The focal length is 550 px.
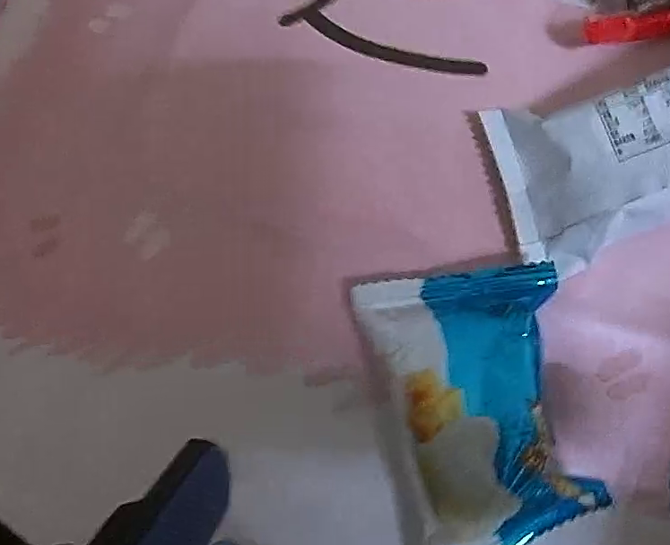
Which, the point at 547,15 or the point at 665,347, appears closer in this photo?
the point at 665,347

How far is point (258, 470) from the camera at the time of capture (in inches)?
5.72

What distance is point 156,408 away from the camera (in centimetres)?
15.2

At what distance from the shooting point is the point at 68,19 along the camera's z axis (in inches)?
7.28

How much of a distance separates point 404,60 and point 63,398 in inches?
5.88

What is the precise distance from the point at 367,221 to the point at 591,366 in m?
0.075

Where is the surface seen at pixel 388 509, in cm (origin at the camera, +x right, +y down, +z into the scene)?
(1.3, 6.4, 13.9)

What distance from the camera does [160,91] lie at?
0.171 m

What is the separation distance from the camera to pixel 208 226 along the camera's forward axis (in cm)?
16.0

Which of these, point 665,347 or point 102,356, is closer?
point 665,347

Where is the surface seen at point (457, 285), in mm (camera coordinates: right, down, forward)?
(31, 3, 136)

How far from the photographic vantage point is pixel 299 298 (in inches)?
6.00

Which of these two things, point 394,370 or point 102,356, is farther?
point 102,356

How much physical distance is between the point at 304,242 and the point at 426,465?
0.069 metres

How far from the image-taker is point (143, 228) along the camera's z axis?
0.163 m

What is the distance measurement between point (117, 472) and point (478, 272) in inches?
4.73

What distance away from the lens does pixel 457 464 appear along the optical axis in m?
0.117

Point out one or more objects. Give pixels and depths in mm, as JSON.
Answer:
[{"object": "blue-and-white snack packet", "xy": [479, 417], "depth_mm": 118}, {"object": "counter", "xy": [160, 188], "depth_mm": 164}]
